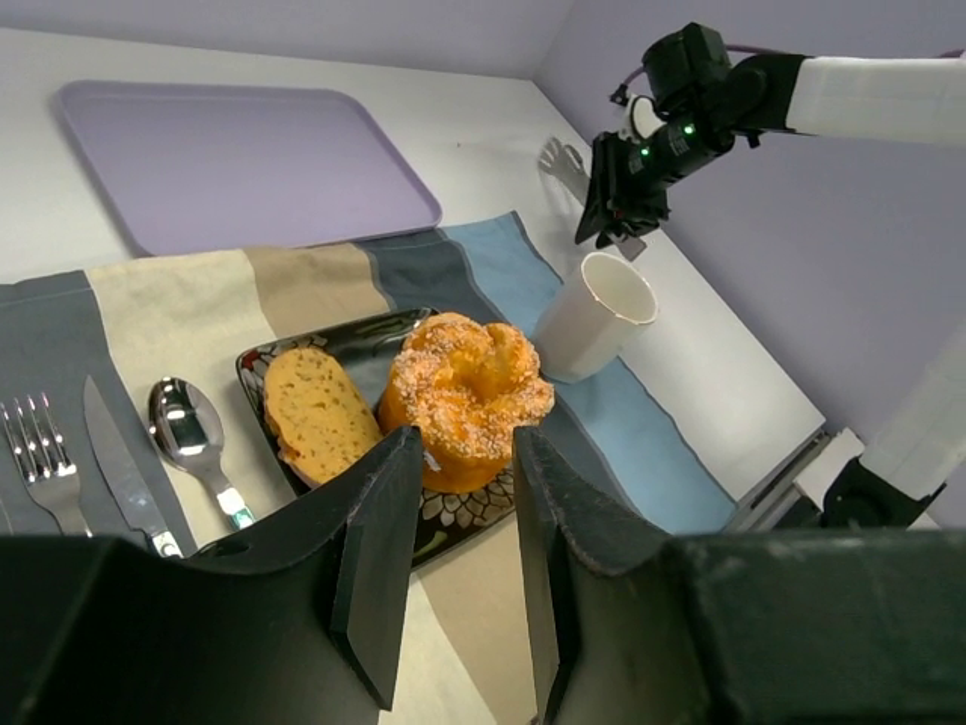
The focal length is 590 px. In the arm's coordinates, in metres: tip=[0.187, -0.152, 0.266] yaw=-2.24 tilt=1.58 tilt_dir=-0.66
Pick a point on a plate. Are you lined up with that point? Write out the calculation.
Plate: at (364, 346)
Where the gripper would land, going straight down: (277, 664)
Gap right in the image ≈ 0.015 m
Gap up in the image ≈ 0.235 m
Image right, in the arm's axes = (cos(yaw), sin(yaw)) = (cos(-2.24), sin(-2.24)) = (-0.620, -0.784)
Image up, in the arm's axes = (-sin(yaw), cos(yaw)) = (0.784, -0.620)
Move = gap right · image right + gap up · image up = 0.015 · (-0.620, -0.784) + 0.235 · (0.784, -0.620) = (0.175, -0.157) m
New position = tip + move = (0.187, -0.152) + (0.175, -0.157) = (0.362, -0.309) m
Length of the move = √(0.175² + (-0.157)²) = 0.235 m
Lined up (within 0.02 m)? 0.235 ≥ 0.02, so no
